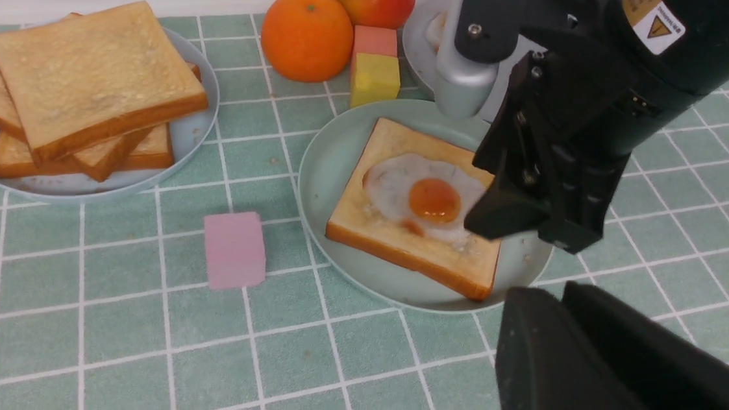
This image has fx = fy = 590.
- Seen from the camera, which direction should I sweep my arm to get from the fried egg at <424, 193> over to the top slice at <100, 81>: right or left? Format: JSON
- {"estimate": "left"}
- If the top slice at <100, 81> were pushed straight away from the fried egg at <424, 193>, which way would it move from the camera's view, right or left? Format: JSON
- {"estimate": "left"}
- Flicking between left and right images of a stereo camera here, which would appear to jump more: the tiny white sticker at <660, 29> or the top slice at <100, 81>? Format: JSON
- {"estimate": "the tiny white sticker"}
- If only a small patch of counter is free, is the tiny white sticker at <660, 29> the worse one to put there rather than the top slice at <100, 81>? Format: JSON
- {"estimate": "no"}
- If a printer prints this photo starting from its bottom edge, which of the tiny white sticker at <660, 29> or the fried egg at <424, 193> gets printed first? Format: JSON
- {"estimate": "the fried egg"}
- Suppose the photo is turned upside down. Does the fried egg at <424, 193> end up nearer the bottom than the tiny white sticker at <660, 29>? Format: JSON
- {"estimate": "no"}
